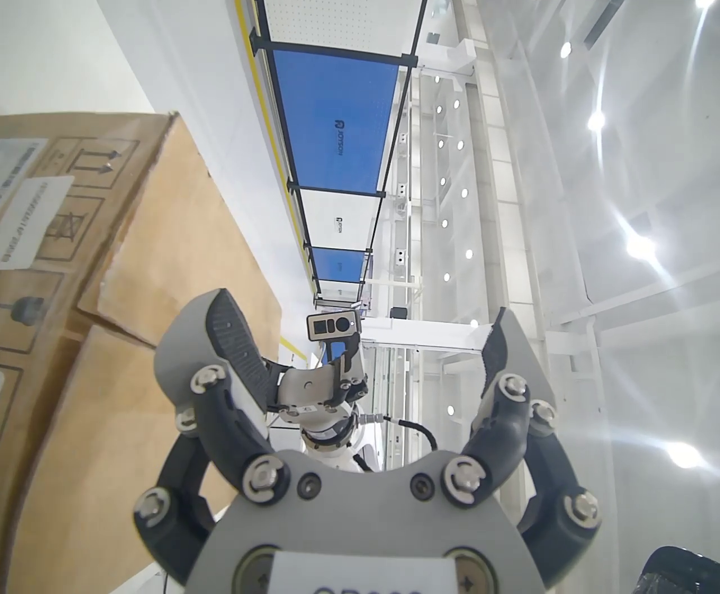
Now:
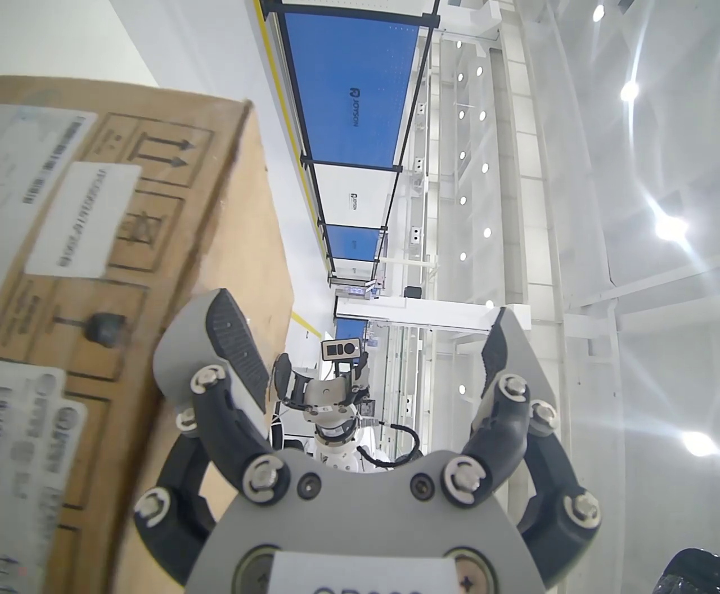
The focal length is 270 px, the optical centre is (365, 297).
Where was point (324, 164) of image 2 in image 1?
[310, 190]
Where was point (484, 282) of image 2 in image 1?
[467, 301]
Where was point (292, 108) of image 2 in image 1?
[279, 137]
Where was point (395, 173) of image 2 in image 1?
[378, 198]
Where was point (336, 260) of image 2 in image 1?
[322, 281]
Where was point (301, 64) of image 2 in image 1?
[288, 97]
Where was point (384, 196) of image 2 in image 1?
[368, 219]
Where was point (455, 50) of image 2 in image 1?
[433, 85]
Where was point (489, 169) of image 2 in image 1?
[468, 194]
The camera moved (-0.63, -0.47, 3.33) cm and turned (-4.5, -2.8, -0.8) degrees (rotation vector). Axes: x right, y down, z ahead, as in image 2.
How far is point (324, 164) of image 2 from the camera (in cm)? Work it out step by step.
Match in image 1: (310, 190)
Lens distortion: small
Corrected for the turn = (310, 190) rotated by (4.5, 2.8, 0.8) degrees = (324, 165)
Parallax in y = 165 − 164 = 1 px, too small to triangulate
Depth by eye ≈ 299.7 cm
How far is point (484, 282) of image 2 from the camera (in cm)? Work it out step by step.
Match in image 1: (467, 301)
Lens distortion: small
Corrected for the turn = (467, 301) rotated by (4.5, 2.8, 0.8) degrees = (483, 281)
Parallax in x = 483 − 484 = -1 px, too small to triangulate
Depth by eye ≈ 595.9 cm
